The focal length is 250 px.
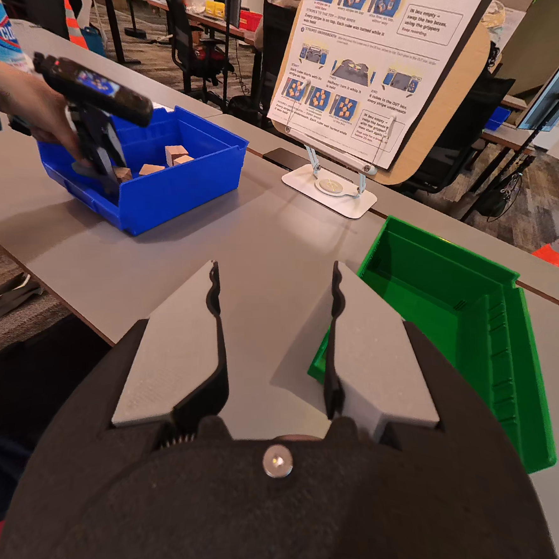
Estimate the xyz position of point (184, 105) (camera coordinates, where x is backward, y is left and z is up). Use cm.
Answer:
(-87.9, 32.5, 59.4)

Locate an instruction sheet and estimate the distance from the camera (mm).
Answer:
(370, 65), 452 mm

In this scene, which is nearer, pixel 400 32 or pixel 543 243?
pixel 400 32

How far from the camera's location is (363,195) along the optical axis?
2.228 feet

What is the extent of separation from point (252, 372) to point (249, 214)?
33.5 cm

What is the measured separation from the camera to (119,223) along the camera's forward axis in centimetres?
38.7

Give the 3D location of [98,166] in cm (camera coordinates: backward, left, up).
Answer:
(-40.4, 28.7, 17.9)

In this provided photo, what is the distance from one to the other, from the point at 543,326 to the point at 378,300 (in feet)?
1.952

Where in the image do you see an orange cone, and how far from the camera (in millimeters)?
[75,26], 2488 millimeters

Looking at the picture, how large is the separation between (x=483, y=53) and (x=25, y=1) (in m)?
2.694

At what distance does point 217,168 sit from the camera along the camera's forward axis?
491 mm

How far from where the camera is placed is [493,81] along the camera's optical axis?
1344 mm

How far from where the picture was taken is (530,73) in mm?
4632

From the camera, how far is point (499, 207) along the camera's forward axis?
76.64 inches

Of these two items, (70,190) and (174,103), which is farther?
(174,103)

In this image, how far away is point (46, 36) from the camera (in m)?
1.094

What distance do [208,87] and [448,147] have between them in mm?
3111

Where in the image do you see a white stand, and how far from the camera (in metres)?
(331, 193), 0.645 metres

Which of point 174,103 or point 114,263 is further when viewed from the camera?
point 174,103

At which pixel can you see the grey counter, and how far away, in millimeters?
(268, 245), 477 millimeters

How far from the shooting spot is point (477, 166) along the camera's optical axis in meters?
3.619
